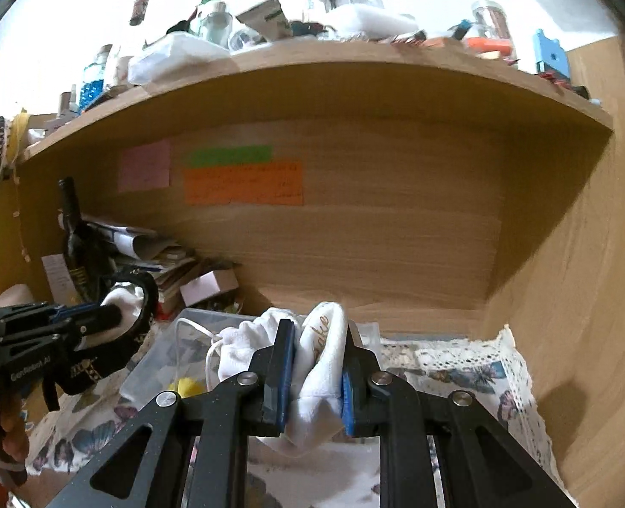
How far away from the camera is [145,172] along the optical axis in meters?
0.399

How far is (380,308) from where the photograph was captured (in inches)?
16.43

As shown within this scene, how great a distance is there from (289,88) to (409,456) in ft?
0.781

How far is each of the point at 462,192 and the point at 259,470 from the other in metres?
0.426

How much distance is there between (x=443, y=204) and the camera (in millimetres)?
344

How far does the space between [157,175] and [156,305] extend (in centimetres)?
32.2

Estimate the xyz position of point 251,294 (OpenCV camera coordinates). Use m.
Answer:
(-0.106, 0.071, 0.447)

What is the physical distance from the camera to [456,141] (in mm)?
307

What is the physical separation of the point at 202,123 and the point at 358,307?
1.232 feet

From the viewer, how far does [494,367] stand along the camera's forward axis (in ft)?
0.892

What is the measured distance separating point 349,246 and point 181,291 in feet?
0.903

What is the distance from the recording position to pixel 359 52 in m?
0.122

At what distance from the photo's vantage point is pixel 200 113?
24.9cm

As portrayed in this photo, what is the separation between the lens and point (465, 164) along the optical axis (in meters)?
0.316

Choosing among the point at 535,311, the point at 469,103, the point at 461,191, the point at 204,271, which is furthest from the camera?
the point at 204,271

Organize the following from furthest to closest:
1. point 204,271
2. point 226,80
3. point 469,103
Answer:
point 204,271, point 469,103, point 226,80

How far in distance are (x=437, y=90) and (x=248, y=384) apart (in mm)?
230

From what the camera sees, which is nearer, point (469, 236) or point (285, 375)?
point (285, 375)

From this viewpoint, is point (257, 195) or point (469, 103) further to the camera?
point (257, 195)

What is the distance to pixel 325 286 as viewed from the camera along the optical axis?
0.421 metres

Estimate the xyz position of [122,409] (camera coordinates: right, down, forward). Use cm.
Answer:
(-23.8, 19.1, 22.1)

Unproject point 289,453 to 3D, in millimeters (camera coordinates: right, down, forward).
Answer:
(-9, 81, 84)

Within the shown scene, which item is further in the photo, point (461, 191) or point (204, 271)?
point (204, 271)
